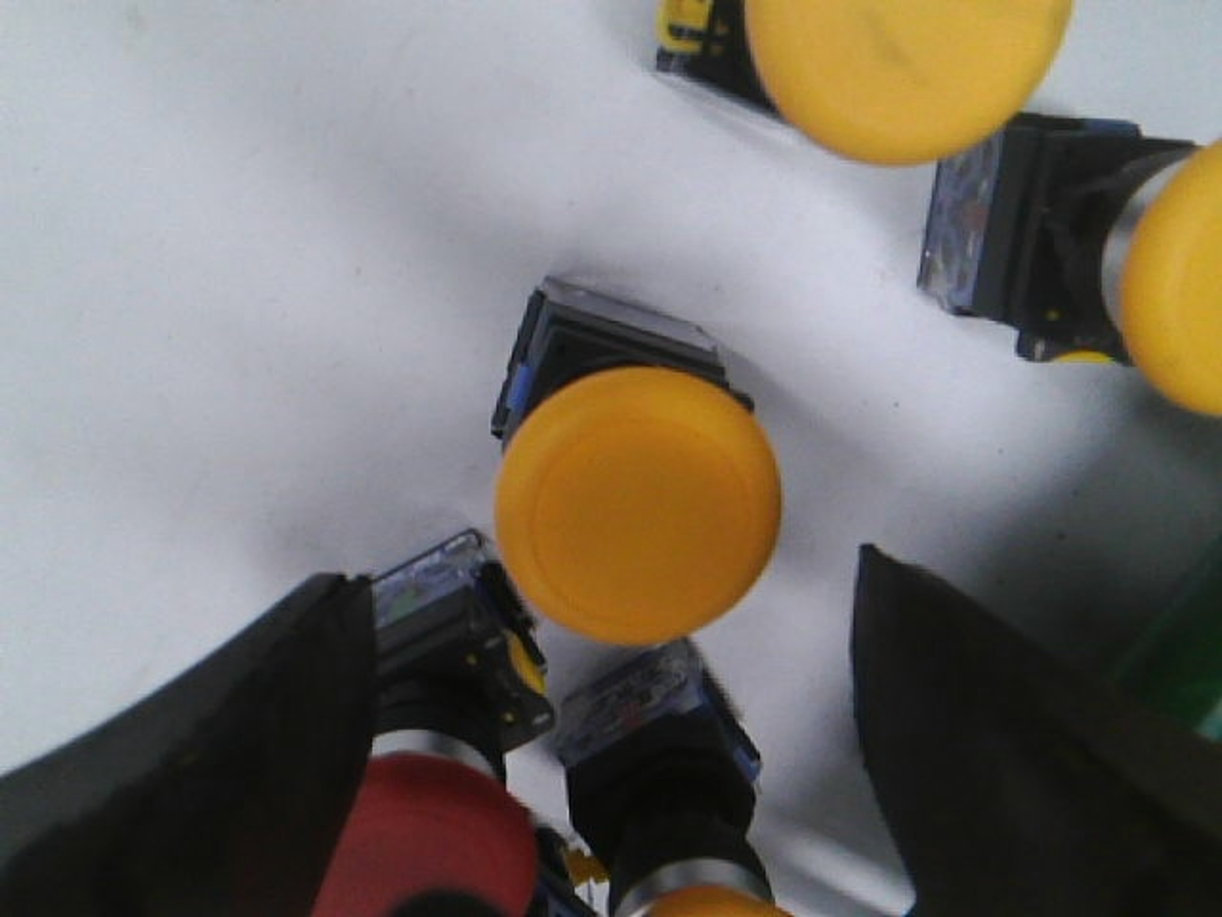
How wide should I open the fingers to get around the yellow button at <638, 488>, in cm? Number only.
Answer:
3.7
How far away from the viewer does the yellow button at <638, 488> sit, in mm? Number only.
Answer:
121
